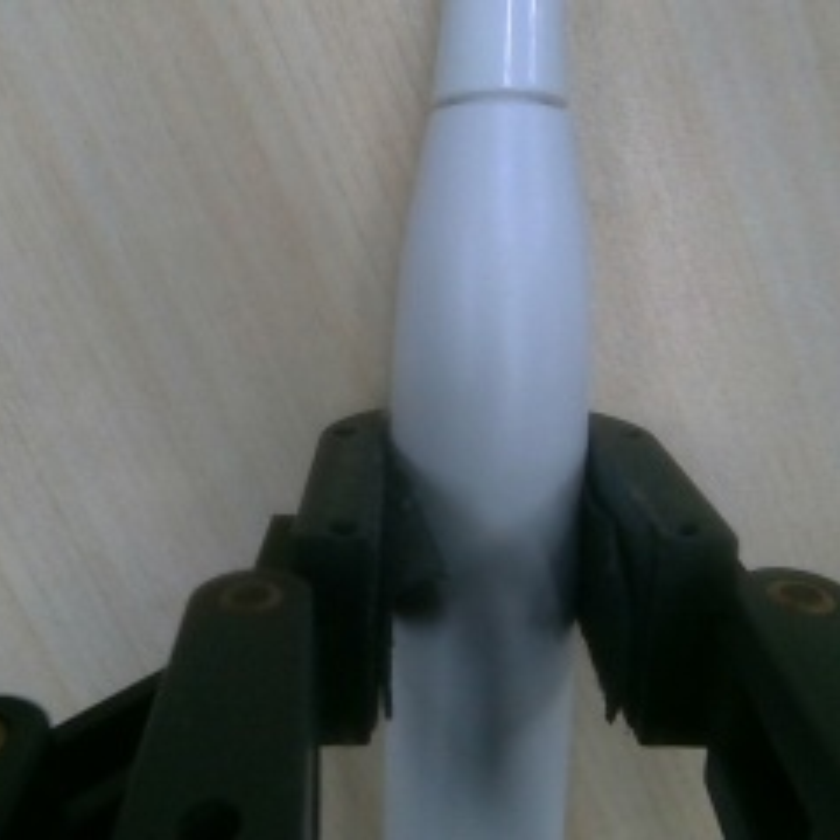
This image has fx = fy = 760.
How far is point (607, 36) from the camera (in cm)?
9.9
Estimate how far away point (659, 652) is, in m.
0.07
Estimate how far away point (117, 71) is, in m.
0.10
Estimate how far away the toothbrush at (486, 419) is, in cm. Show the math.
Physical size ~ 2.2 cm
Edge pixels: (392, 418), (585, 421)
Apparent size = sqrt((585 - 392)**2 + (421 - 418)**2) = 193 px
Distance = focal length * physical size / apparent size = 760 * 2.2 / 193 = 8.7 cm
